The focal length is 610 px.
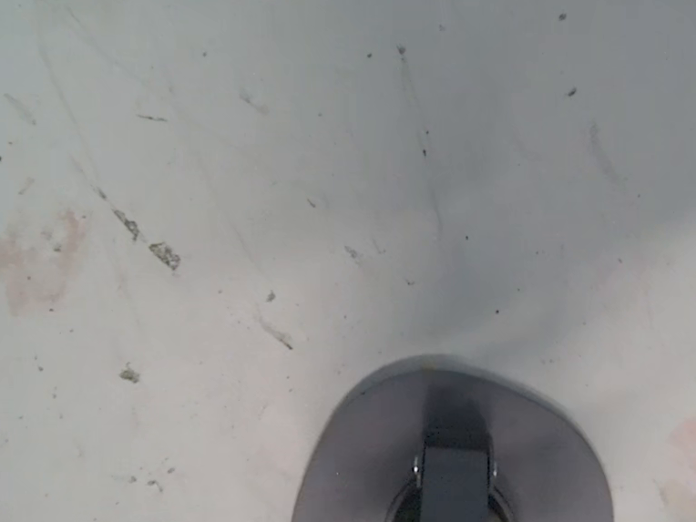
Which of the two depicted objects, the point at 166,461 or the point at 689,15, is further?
the point at 166,461

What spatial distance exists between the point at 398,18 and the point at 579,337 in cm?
9.0

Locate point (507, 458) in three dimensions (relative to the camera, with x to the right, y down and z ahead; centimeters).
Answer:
(4.3, 4.9, 15.6)

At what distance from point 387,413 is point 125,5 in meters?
0.12

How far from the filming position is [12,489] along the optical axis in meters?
0.18

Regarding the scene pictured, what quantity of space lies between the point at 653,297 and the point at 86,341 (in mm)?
152

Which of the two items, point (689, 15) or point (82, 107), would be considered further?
point (82, 107)

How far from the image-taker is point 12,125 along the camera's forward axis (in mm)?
180

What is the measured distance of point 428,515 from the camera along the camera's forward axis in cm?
13.5

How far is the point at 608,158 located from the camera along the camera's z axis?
0.15 m

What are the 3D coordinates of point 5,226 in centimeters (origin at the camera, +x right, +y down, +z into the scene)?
(-9.0, -0.8, 18.2)

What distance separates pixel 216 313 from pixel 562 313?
0.09m

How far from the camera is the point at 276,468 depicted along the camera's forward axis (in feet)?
0.56

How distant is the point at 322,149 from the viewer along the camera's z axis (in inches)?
6.49

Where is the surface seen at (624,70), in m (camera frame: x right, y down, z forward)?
(0.071, -0.045, 0.150)

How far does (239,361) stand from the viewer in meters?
0.17

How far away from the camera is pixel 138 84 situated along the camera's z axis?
0.569 feet

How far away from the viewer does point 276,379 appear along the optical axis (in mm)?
170

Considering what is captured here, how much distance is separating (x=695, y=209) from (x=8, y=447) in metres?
0.20

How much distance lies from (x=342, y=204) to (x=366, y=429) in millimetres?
56

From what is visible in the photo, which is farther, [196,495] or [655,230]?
[196,495]
